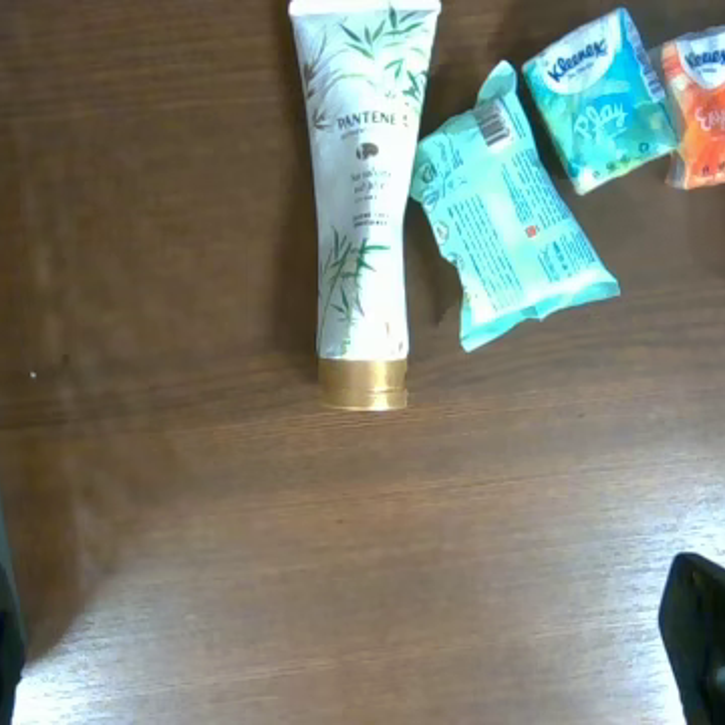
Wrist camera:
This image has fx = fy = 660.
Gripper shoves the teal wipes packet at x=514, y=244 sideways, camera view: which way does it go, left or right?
Right

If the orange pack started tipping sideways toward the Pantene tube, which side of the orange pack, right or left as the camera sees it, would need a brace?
Left

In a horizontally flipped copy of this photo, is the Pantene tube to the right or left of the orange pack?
Right

